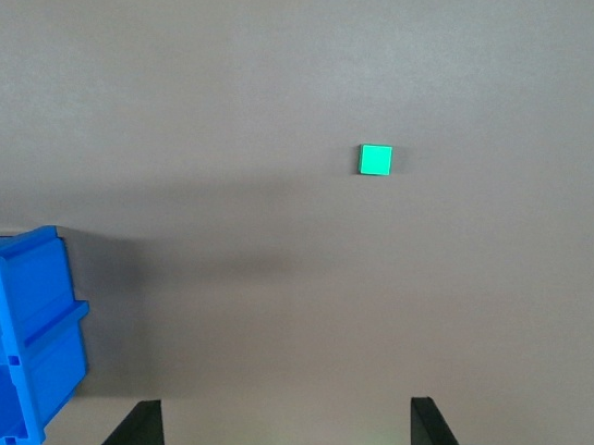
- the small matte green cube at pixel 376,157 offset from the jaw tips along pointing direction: 15 inches.
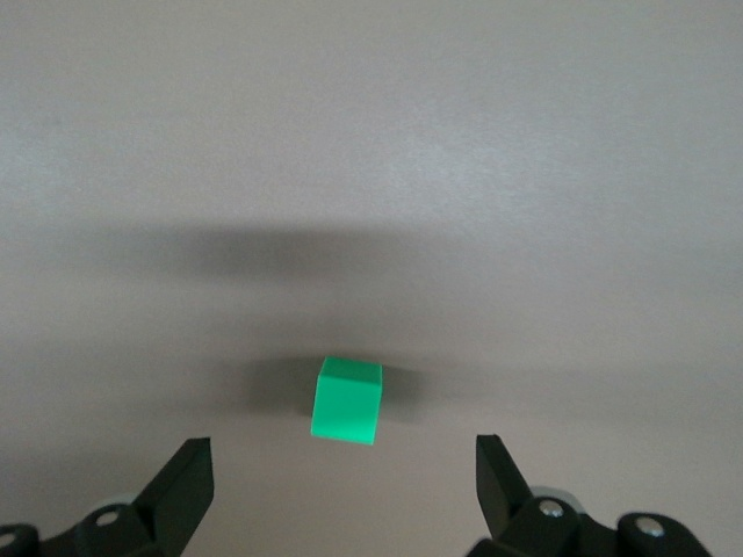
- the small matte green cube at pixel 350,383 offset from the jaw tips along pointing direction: 3 inches.
